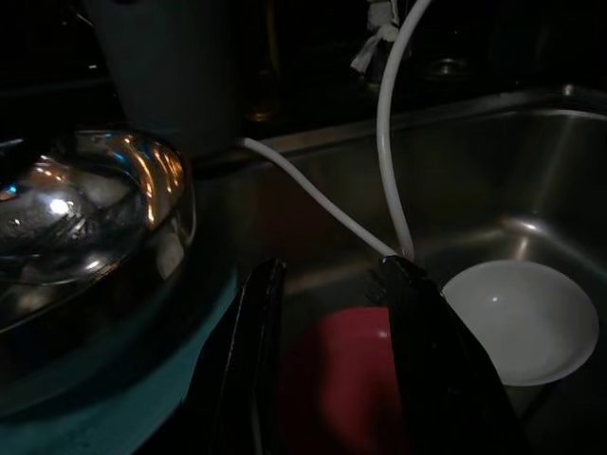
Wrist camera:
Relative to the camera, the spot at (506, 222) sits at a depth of 54.0 centimetres.
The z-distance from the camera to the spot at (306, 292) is 46.9 centimetres.
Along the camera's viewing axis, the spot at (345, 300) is 46.8 centimetres out.
